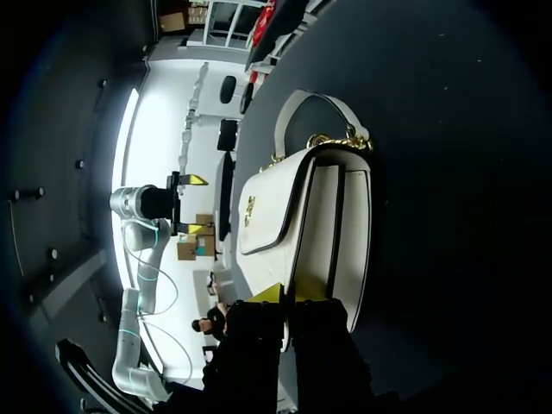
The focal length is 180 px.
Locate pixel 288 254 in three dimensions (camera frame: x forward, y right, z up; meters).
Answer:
(0.105, 0.001, -0.023)

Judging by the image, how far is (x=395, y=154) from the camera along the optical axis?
0.098 m

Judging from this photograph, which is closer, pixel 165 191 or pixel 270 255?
pixel 270 255

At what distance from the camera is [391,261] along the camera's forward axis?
99 mm

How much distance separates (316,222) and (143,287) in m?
0.788

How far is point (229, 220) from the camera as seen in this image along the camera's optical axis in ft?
4.481

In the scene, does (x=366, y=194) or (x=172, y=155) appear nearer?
(x=366, y=194)

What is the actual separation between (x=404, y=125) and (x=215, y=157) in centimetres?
303.3

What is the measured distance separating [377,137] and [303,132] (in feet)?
0.389

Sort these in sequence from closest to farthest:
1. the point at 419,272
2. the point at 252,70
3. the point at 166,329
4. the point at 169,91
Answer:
the point at 419,272, the point at 252,70, the point at 169,91, the point at 166,329

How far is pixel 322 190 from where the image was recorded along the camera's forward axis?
0.106m

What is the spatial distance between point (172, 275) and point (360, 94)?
3.328 meters

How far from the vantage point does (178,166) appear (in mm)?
2421

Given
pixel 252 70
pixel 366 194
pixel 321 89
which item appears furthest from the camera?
pixel 252 70

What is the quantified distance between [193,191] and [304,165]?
294.3 centimetres

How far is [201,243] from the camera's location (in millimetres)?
2395

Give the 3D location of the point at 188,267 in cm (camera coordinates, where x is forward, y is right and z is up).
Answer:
(265.5, -163.7, -90.5)

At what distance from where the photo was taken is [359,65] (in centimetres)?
11.6

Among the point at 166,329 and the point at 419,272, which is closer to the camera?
the point at 419,272

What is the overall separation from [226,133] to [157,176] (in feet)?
5.397

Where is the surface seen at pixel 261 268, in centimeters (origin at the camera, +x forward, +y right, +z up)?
(14.3, -2.0, -4.4)

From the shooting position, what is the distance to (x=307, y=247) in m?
0.108

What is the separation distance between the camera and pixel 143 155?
6.952 ft
